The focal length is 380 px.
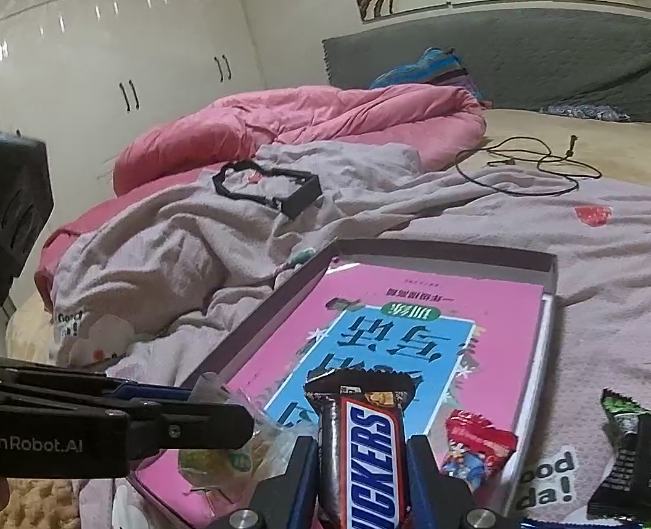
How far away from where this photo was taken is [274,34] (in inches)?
101.37

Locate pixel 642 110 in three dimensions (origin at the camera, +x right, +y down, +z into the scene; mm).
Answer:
(1472, -884, 1256)

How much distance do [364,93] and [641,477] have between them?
110.6cm

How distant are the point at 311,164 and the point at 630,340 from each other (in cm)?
51.9

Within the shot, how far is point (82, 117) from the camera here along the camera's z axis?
5.866 ft

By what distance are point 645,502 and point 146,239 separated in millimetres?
508

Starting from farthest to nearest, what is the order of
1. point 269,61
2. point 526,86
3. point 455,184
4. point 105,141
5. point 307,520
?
point 269,61, point 105,141, point 526,86, point 455,184, point 307,520

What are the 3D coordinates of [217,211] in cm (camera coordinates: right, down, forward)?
(-13.4, -7.1, 46.2)

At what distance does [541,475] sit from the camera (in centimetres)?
15.1

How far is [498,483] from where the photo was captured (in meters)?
0.14

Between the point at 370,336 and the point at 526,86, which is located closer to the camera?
the point at 370,336

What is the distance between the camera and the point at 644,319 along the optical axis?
218 mm

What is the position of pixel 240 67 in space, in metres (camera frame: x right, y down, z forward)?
(-0.690, -1.588, 2.661)

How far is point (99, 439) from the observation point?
3.13 inches

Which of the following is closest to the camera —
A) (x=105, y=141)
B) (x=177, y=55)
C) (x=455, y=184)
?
(x=455, y=184)

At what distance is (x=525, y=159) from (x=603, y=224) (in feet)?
1.36

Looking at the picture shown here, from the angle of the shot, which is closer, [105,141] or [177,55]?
[105,141]

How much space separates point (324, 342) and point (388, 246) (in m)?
0.13

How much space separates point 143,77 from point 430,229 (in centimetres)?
243.8

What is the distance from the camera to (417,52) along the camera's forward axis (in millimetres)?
1924

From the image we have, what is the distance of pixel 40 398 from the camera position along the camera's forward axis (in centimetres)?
8.9

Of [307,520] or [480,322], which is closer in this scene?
[307,520]

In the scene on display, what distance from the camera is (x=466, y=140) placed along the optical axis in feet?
2.80
